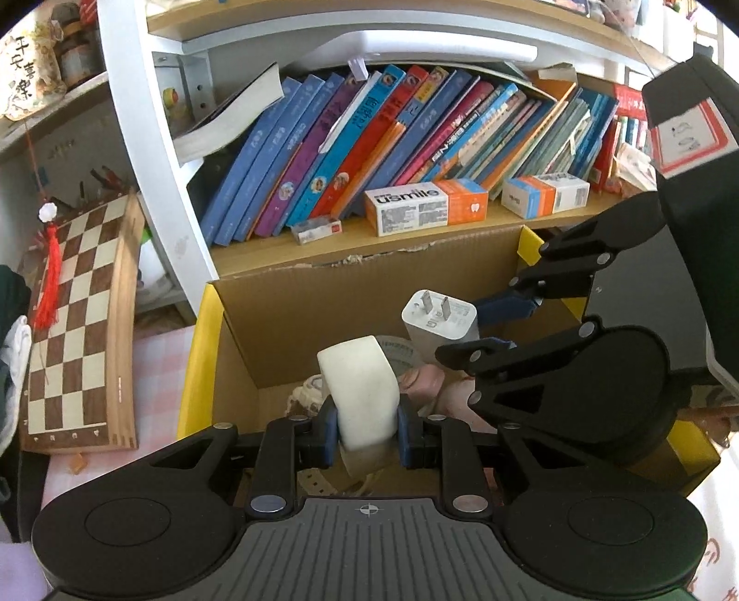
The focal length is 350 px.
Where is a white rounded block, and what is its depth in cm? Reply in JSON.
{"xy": [363, 393], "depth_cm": 13.8}
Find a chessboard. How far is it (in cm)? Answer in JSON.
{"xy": [79, 324], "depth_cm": 24.1}
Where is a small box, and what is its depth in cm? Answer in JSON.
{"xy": [317, 230], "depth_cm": 39.2}
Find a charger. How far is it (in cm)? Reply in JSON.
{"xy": [439, 321], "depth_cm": 19.9}
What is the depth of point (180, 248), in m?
0.305
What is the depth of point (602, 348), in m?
0.096
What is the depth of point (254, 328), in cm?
24.4
